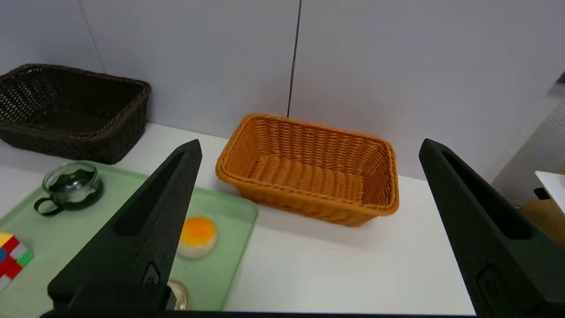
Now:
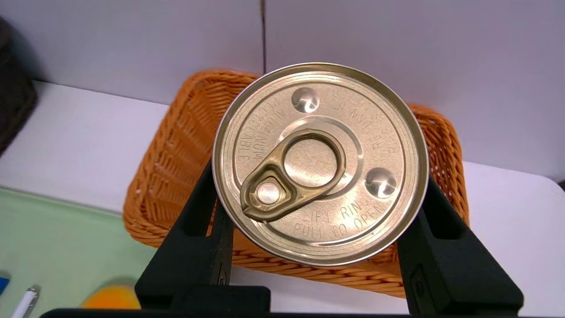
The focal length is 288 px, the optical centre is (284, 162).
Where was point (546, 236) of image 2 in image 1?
hidden
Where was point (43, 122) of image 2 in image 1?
[146, 142]
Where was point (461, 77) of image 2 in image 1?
[393, 118]
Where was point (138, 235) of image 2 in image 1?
[222, 177]
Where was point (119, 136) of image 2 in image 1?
hidden
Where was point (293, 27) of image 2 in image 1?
[305, 90]
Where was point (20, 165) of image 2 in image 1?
[134, 163]
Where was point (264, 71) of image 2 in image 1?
[287, 115]
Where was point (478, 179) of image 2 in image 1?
[419, 187]
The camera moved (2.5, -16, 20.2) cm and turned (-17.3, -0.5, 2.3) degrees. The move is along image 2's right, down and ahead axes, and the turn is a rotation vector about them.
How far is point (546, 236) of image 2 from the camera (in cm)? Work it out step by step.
Match in image 1: hidden, so can't triangulate
Estimated depth: about 34.2 cm
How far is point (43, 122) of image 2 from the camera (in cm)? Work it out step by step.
Match in image 1: (146, 142)
Lens distortion: small
Corrected for the turn = (146, 142) rotated by (17.3, 0.5, -2.3) degrees = (137, 56)
Parallax in x = 137 - 43 = 94 px
Pixels from centre = 137 - 284 = -147 px
Depth = (focal length * move right - pixels from centre * move ahead) / parallax = (288 * 2.5 - (-147) * 20.2) / 94 = (720 - (-2969.4)) / 94 = 3689.4 / 94 = 39.2 cm
